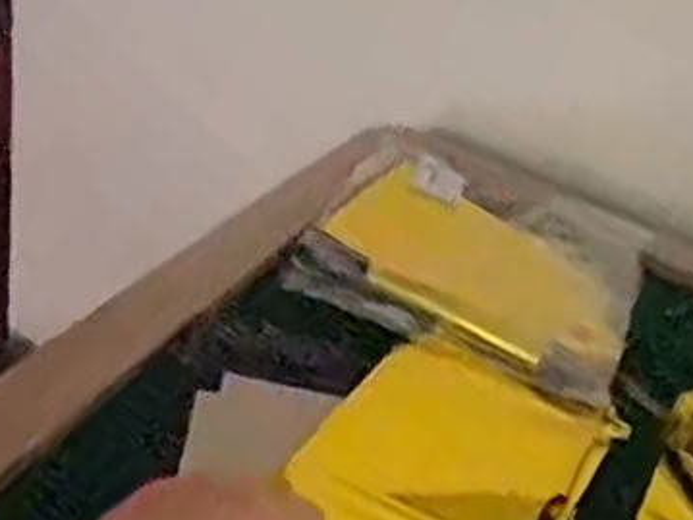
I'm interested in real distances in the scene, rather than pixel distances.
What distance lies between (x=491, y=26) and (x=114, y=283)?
31.6cm

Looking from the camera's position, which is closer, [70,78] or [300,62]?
[70,78]

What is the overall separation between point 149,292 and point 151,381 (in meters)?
0.056

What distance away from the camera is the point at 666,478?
69.6 centimetres

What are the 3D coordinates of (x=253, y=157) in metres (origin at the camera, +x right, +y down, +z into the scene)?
(-0.060, -0.067, 0.742)

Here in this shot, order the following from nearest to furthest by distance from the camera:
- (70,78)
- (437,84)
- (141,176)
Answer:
(70,78)
(141,176)
(437,84)

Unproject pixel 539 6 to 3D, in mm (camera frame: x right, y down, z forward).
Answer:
(133, -175, 801)

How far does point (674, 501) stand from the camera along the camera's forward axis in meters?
0.681

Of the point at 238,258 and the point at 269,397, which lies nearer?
the point at 269,397

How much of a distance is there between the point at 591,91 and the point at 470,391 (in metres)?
0.268

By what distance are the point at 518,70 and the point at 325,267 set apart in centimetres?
20.3

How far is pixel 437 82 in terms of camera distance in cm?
79.8

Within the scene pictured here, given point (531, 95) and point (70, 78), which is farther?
point (531, 95)

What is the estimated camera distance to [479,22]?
2.593ft

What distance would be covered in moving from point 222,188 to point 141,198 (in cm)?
6.8

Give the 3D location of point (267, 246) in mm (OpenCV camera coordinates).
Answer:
(-52, -9, 747)

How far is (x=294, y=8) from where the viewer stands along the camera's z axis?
0.704m

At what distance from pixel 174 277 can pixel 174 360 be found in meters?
0.054

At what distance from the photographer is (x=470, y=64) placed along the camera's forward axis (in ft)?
2.633

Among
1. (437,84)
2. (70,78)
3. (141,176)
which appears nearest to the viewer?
(70,78)

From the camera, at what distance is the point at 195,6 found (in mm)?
649

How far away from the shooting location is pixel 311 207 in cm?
80.3

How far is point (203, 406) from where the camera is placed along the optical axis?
0.635 m
